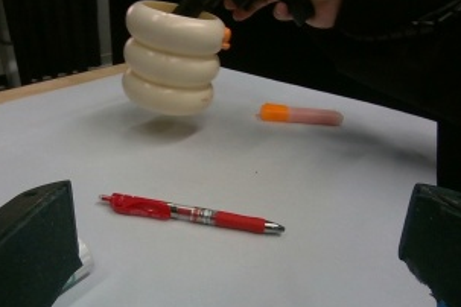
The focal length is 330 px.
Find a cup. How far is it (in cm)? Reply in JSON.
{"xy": [175, 58], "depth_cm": 32.1}
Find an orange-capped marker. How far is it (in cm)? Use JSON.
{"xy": [300, 114], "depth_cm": 46.0}
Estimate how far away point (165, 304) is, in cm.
19.7
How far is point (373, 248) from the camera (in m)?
0.258
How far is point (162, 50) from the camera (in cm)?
32.0
